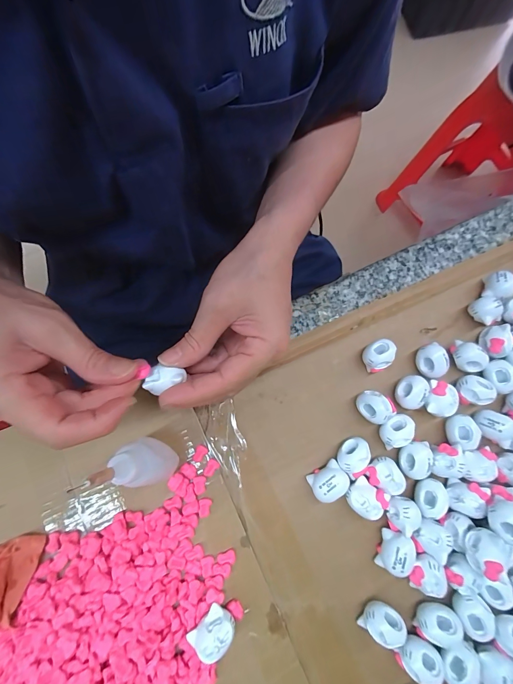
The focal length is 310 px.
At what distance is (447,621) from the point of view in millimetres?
197

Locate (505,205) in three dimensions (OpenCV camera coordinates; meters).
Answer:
(0.242, -0.132, 0.302)

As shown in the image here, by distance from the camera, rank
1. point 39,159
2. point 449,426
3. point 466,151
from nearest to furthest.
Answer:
1. point 39,159
2. point 449,426
3. point 466,151

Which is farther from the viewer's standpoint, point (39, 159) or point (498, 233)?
point (498, 233)

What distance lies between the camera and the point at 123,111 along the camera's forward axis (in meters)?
0.162

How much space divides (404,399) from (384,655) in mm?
169

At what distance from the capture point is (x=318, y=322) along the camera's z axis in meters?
0.268

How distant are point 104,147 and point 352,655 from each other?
13.78 inches

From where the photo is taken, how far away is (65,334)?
0.178 m

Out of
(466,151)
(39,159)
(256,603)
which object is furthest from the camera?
(466,151)

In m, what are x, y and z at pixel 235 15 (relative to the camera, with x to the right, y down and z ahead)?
(-0.011, -0.162, 0.155)

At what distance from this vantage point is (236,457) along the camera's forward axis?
0.765 ft

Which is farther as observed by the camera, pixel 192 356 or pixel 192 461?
pixel 192 461

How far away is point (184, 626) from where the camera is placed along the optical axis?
19.6cm

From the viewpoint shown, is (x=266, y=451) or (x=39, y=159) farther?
(x=266, y=451)

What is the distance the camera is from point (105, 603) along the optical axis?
0.192 meters

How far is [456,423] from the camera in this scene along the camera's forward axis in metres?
0.230

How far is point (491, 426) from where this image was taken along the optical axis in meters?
0.226

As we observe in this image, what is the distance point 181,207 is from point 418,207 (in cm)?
41.7

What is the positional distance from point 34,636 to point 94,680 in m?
0.044

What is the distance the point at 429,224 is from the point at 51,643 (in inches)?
22.97

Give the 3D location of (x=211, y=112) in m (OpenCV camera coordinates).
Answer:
(-0.027, -0.137, 0.186)

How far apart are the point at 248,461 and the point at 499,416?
18.8 cm
